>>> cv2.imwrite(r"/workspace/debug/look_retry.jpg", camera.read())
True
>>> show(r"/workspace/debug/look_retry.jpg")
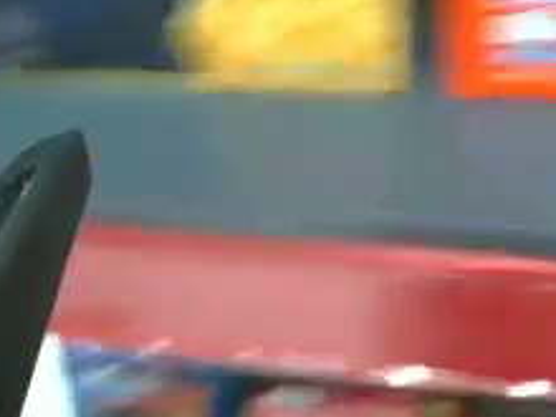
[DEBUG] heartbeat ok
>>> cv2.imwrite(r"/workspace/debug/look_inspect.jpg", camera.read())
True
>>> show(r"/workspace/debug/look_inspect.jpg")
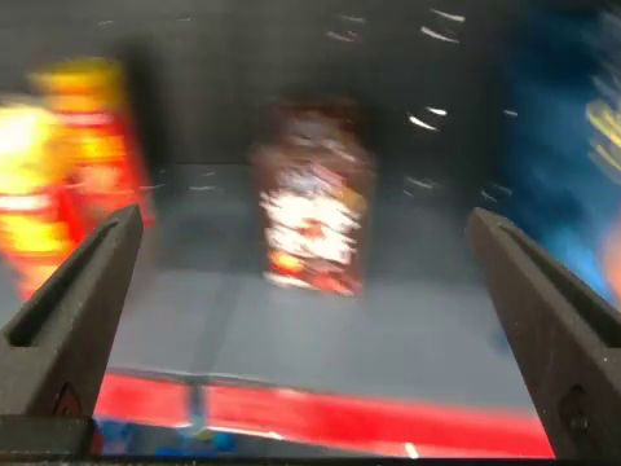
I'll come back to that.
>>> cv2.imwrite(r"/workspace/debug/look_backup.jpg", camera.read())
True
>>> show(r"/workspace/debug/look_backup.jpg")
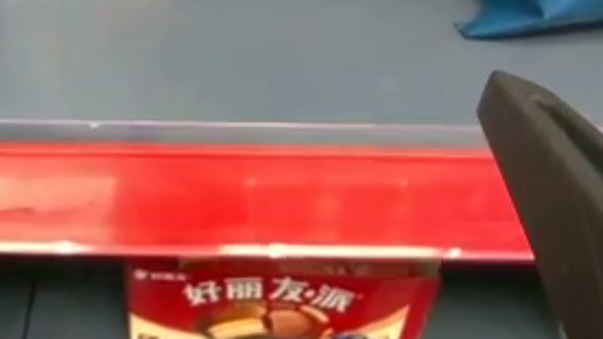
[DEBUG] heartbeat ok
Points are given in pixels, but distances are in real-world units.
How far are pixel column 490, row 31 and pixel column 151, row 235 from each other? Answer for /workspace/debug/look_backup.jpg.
Around 16.8 cm
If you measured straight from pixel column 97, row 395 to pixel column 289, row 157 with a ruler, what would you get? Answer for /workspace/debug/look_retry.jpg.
Around 41.7 cm
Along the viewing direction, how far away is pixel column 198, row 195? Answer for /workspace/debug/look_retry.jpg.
Around 26.7 cm
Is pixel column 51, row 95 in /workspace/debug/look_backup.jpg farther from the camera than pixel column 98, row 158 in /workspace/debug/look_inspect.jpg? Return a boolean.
False
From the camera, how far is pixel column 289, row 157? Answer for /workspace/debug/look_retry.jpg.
Around 27.4 cm
